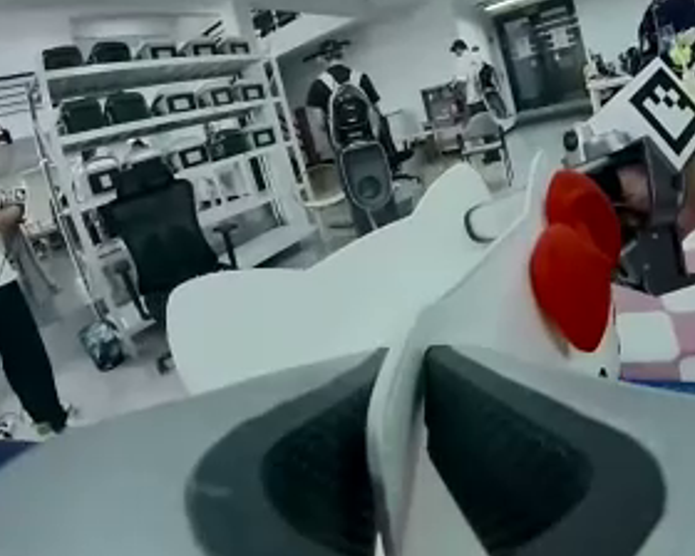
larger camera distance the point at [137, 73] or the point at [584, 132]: The point at [137, 73]
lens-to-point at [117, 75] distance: 2.28 meters
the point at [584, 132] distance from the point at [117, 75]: 3.05 meters
